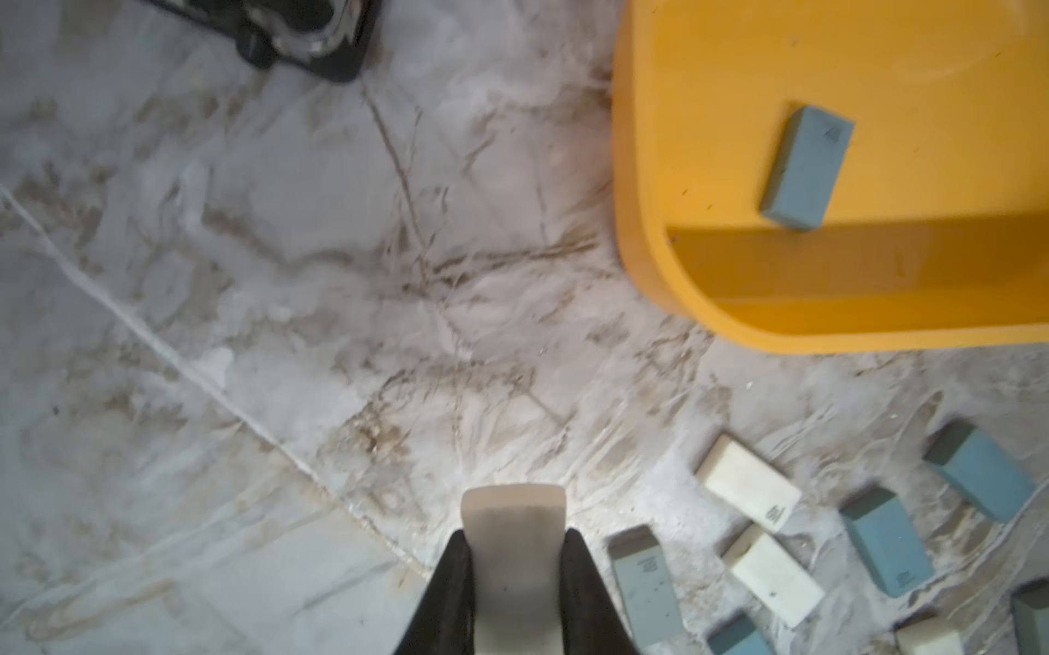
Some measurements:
What is the real-world size of the cream-white eraser near (759, 563) at its longest? -> ~4.7 cm.
Check whether the blue eraser near (817, 137) measures more than 4 cm from side to side. -> No.
The white eraser near (926, 633) — depth? -> ~18.3 cm.
Edge to edge, how wide is the cream-white eraser near (759, 563)? -> ~2.4 cm.
So how far away from us is the blue eraser near (817, 137) in this picture? -> ~15.7 cm.
